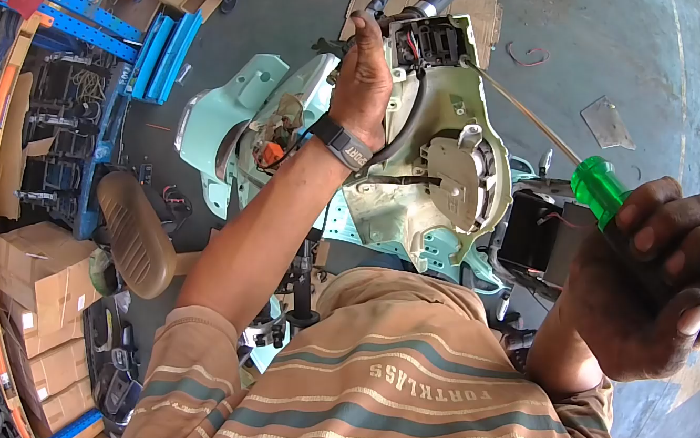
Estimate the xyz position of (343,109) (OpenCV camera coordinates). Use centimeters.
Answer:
(-0.7, -9.7, 27.6)

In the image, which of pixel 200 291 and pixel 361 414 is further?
pixel 200 291

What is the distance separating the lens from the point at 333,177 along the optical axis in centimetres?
30.0

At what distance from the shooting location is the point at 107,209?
1.158 m

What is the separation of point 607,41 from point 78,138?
10.523 ft

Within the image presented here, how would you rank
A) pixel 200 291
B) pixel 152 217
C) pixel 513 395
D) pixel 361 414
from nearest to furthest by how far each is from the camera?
1. pixel 361 414
2. pixel 513 395
3. pixel 200 291
4. pixel 152 217

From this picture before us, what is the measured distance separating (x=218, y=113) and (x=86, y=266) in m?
1.539

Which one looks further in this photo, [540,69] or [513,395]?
[540,69]

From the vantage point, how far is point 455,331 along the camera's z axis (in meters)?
0.314

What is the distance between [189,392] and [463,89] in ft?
1.259

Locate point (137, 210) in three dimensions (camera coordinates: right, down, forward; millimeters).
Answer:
(-869, -45, 1118)

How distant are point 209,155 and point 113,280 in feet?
4.375

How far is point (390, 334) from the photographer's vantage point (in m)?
0.295

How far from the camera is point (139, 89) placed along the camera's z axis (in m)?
1.468

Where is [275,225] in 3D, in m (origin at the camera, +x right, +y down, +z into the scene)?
(-0.068, 0.005, 0.293)

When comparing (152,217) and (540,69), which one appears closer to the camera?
(152,217)

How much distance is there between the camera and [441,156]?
0.365 metres

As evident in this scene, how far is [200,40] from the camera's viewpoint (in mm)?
1570

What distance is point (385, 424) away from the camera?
193 mm

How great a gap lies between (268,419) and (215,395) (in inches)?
2.26

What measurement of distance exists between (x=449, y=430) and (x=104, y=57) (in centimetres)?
236.9

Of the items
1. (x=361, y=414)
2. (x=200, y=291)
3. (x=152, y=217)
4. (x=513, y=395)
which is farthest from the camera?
(x=152, y=217)

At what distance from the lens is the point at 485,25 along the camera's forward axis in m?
1.329
